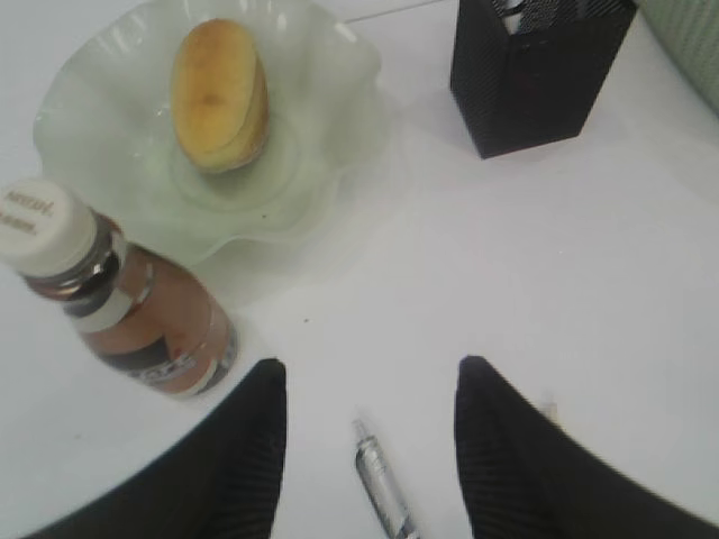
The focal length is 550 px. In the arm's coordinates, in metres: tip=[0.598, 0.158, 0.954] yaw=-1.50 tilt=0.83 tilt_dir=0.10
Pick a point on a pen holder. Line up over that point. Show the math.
Pen holder: at (525, 83)
Going straight down, the gripper lands at: (377, 472)
Gap right in the picture ≈ 0.087 m
Gap up in the picture ≈ 0.203 m
Picture right, in the arm's axes = (cos(yaw), sin(yaw)) = (cos(-1.50), sin(-1.50)) = (0.071, -0.997)
Picture up, in the arm's axes = (-sin(yaw), cos(yaw)) = (0.997, 0.071)
Move = gap right * picture right + gap up * picture up = 0.087 * (0.071, -0.997) + 0.203 * (0.997, 0.071) = (0.209, -0.072) m
Goal = tip + move = (0.598, 0.158) + (0.209, -0.072) = (0.807, 0.086) m
Length of the move = sqrt(0.209^2 + (-0.072)^2) = 0.221 m
Lined up before moving (within 0.02 m)? 0.221 >= 0.02, so no
